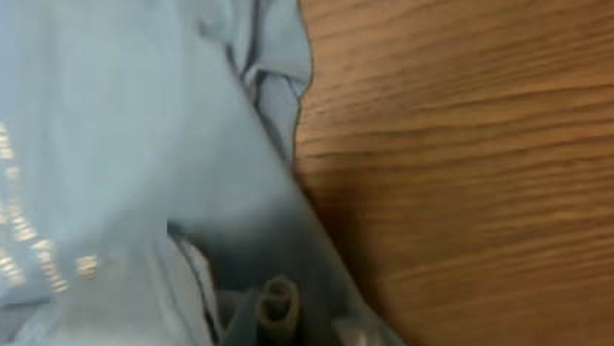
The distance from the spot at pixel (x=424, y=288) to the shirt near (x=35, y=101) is 23.7 centimeters.
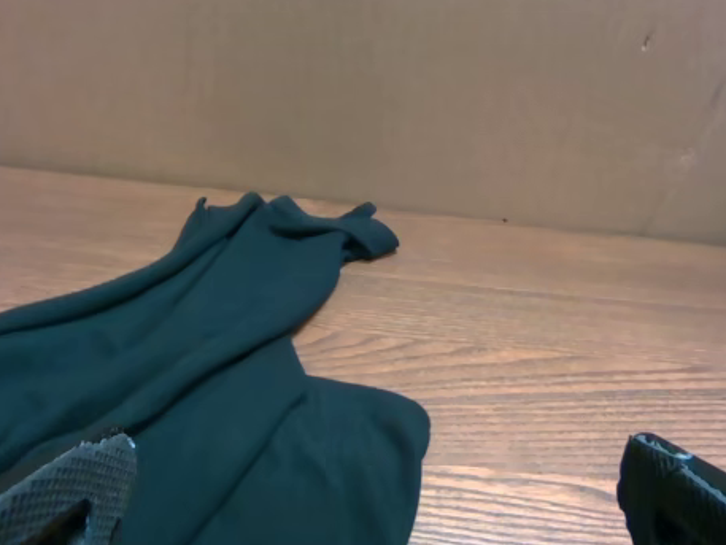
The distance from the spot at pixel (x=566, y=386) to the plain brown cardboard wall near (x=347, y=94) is 35.9 centimeters.
